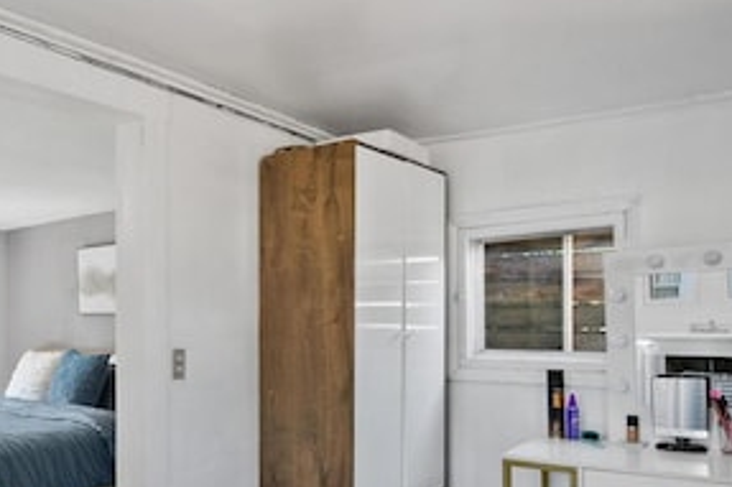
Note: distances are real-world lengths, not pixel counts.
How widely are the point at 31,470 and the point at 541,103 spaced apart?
9.30 feet

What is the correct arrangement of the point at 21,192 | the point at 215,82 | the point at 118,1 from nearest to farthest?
the point at 118,1
the point at 215,82
the point at 21,192

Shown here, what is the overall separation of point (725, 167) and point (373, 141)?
1384mm

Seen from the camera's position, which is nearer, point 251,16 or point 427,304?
point 251,16

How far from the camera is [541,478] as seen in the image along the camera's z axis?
3.29m

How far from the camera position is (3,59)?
2.02 m

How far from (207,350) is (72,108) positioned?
3.43 ft

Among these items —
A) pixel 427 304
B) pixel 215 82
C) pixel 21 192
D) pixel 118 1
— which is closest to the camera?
pixel 118 1

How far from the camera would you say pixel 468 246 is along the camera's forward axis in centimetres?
366

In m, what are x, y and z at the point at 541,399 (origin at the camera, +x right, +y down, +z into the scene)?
(0.76, 0.73, 3.40)

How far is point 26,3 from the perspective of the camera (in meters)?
2.00

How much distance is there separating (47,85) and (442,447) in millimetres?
2404

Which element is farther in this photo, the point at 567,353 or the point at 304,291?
the point at 567,353

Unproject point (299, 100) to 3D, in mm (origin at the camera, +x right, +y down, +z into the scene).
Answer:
(-306, -593, 3070)

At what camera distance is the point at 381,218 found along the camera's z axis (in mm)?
3017

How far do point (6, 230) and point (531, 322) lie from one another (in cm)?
488

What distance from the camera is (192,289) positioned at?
2.68 metres

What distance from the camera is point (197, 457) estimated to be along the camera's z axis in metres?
2.62

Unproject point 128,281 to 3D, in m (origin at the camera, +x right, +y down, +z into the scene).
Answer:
(-0.89, 0.14, 2.51)

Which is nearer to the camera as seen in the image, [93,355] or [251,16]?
[251,16]

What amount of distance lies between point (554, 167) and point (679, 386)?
1081mm

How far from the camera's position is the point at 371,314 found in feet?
9.49

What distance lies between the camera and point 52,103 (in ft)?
7.45
